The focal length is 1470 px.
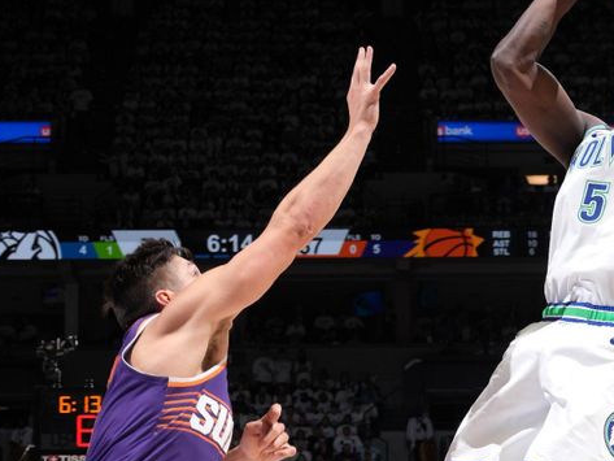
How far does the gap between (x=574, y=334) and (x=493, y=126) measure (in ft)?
80.3

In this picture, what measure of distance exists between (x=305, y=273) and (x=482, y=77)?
550cm

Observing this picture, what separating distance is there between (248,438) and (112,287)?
0.74 metres

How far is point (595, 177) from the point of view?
508 centimetres

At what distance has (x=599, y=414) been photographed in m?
4.69

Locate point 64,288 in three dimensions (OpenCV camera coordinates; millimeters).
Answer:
(-4901, 1181, 29736)

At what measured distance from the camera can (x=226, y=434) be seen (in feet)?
14.9

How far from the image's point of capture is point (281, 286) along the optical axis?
30.4 meters

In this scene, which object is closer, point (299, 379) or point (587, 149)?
point (587, 149)

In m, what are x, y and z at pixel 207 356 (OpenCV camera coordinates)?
(-0.31, 0.38, 4.49)

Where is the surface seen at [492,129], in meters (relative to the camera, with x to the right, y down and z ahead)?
(3.68, -2.01, 29.06)

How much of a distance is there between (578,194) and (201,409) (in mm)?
1560

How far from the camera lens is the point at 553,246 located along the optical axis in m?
5.13

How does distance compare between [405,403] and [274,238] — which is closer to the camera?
[274,238]

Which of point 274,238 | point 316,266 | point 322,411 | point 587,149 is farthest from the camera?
point 316,266

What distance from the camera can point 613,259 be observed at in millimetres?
4888

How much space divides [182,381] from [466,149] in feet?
84.6

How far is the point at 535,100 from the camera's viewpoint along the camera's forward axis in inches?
212

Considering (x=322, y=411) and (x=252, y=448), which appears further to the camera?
(x=322, y=411)

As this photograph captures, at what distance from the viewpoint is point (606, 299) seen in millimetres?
4894

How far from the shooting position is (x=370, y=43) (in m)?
31.3

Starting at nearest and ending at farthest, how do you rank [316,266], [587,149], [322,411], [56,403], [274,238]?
[274,238], [587,149], [56,403], [322,411], [316,266]

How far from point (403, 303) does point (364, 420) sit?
232 inches
